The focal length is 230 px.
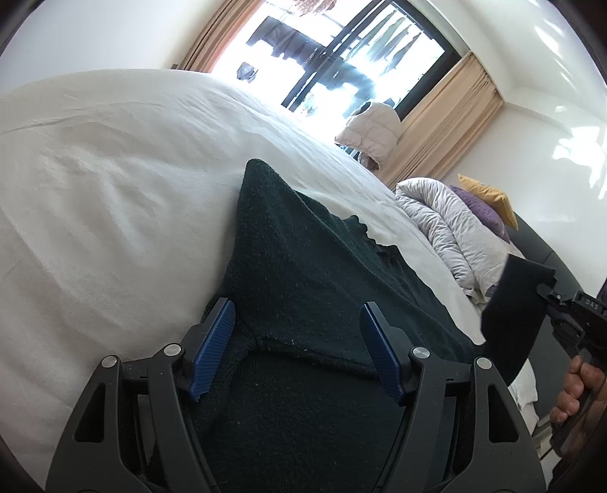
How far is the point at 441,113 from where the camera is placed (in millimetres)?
1818

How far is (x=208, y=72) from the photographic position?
149.1 cm

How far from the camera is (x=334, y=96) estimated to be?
101.48 inches

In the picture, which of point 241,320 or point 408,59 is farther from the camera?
point 408,59

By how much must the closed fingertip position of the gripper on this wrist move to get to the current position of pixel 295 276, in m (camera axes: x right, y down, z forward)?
(-0.002, -0.014, 0.031)

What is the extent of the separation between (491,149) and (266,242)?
2.877 m

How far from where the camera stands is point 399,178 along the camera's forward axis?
2.184 metres

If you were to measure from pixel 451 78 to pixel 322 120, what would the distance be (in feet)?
5.730

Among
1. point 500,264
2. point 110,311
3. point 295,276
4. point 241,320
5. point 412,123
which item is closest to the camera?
point 110,311

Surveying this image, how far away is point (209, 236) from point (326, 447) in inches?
6.16

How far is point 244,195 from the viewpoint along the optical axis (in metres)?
0.184

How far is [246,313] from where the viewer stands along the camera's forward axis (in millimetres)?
127

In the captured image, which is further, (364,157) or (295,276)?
(364,157)

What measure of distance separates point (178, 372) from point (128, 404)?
2.6cm

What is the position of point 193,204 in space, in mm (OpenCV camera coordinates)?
(-83, -33, 170)

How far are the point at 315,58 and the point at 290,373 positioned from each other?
2538mm

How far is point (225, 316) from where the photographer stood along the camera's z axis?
10.5 cm

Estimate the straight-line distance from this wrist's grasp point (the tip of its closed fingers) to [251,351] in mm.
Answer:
37

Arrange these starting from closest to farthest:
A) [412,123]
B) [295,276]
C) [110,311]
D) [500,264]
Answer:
[110,311], [295,276], [500,264], [412,123]

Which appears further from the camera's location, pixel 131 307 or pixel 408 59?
pixel 408 59

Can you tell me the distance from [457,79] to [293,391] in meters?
2.894

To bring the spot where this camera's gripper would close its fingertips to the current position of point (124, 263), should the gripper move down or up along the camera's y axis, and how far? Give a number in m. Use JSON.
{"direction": "up", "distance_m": 0.025}

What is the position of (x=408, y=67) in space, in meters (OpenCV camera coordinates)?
(1.317, -2.164, 2.018)

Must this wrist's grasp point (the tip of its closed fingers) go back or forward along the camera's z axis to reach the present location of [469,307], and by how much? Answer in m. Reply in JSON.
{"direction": "forward", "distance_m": 0.619}

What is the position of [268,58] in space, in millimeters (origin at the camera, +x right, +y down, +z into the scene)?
(-413, -2490, 2374)

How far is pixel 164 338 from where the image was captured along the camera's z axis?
0.326 ft

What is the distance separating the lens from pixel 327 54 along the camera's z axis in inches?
67.77
